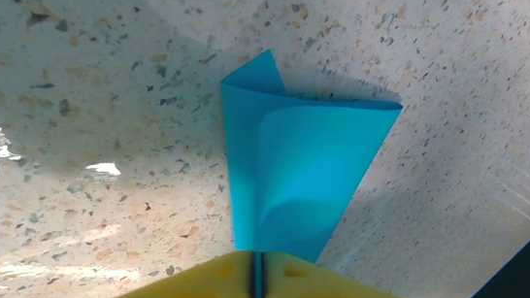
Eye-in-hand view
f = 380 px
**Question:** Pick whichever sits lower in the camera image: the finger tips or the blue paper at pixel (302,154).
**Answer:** In the camera image, the finger tips appear lower than the blue paper at pixel (302,154).

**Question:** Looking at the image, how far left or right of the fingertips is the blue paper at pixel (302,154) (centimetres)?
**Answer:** 1.4 centimetres to the right, approximately.

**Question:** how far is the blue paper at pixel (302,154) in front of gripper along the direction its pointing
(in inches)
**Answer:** 1.4 inches more.

